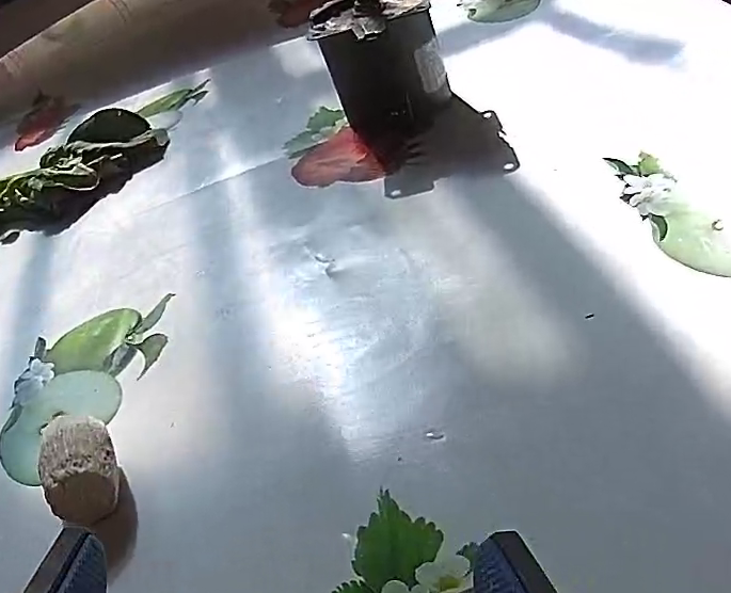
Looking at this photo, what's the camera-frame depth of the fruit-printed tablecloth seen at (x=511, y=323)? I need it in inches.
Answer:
The depth is 8.0 in.
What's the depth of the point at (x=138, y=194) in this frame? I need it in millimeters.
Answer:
It's roughly 353 mm from the lens.
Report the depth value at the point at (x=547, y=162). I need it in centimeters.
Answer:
The camera is 26.3 cm from the point at (x=547, y=162).
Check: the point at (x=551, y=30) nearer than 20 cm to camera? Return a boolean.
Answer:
False
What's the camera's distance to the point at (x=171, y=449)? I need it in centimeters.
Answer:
Roughly 20.5 cm.
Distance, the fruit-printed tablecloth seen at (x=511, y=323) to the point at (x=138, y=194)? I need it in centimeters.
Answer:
It comes to 23.8 cm.
